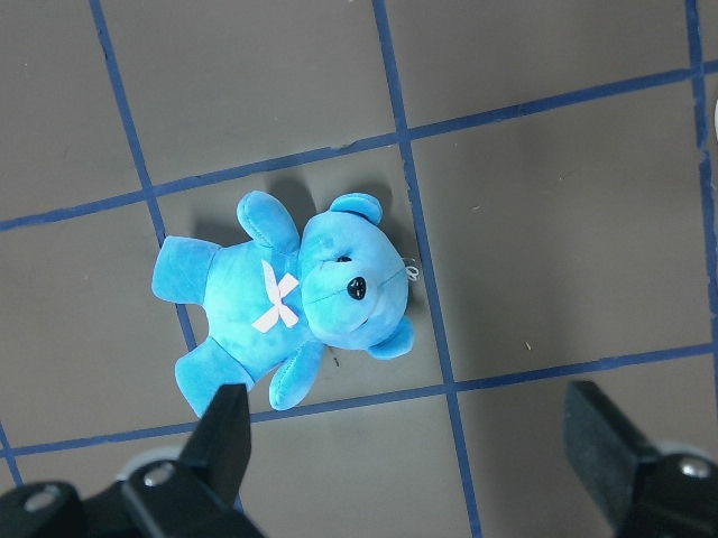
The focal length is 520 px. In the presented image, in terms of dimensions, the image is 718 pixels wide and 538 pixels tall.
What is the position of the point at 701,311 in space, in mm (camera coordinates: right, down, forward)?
(290, 37, 444)

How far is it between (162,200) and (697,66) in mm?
469

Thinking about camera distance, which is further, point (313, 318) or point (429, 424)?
point (429, 424)

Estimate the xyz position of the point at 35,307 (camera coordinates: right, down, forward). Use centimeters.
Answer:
(-32.2, 3.9, 50.7)

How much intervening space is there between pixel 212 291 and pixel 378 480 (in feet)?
0.789

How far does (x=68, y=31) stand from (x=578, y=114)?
0.452 m

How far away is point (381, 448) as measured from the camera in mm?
492

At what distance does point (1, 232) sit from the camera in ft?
1.638

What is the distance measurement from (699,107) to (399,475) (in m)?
0.414

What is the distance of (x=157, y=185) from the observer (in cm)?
47.6

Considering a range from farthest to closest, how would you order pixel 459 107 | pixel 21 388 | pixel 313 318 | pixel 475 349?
pixel 21 388 → pixel 475 349 → pixel 459 107 → pixel 313 318

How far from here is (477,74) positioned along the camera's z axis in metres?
0.433

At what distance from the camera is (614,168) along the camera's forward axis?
0.434 m

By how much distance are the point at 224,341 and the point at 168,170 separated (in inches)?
6.60

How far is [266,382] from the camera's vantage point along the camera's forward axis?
0.496 meters

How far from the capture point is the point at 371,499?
0.501 m

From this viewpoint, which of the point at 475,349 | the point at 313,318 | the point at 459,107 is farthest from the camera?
the point at 475,349

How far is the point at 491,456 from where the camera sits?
1.581 feet

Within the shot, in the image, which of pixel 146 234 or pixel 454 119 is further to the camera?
pixel 146 234

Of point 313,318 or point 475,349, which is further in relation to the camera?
point 475,349

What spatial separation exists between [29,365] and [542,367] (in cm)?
49.7

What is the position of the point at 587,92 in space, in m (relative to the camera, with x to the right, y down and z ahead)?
(0.184, -0.145, 0.427)

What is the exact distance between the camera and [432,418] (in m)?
0.482
